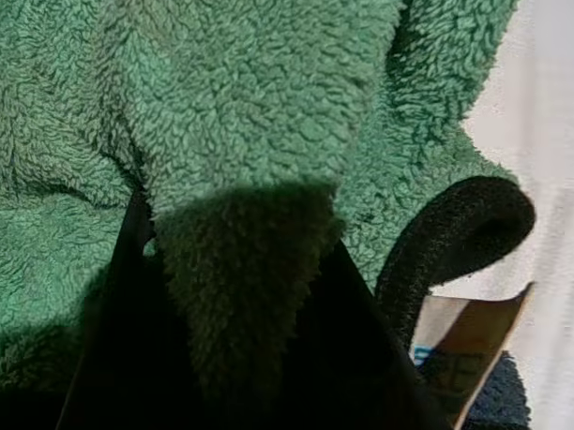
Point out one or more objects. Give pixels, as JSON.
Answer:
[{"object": "green fleece cloth", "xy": [175, 74]}]

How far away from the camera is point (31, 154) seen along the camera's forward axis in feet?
0.35

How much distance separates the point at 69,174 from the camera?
10.7cm

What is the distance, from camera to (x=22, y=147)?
0.346ft

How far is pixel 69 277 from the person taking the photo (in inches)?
4.34

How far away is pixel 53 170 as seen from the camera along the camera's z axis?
107 millimetres

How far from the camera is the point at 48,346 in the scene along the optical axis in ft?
0.36

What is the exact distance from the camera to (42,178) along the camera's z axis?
10.8 centimetres

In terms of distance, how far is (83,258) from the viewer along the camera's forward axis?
11.1 centimetres
